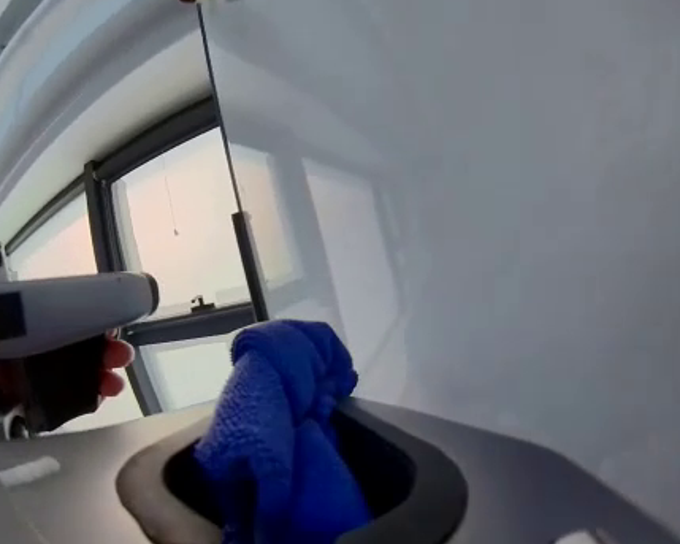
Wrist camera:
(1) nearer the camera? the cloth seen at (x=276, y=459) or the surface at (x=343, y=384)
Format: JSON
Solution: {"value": "cloth seen at (x=276, y=459)"}
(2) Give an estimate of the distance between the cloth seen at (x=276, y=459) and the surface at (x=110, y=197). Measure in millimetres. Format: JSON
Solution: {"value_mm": 1419}
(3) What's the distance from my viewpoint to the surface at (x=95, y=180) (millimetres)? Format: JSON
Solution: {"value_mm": 790}
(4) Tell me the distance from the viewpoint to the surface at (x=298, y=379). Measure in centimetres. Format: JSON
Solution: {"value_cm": 7.8}
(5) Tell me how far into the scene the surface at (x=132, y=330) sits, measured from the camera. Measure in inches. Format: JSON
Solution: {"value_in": 34.2}
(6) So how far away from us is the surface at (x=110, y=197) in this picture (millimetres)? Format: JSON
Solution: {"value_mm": 833}
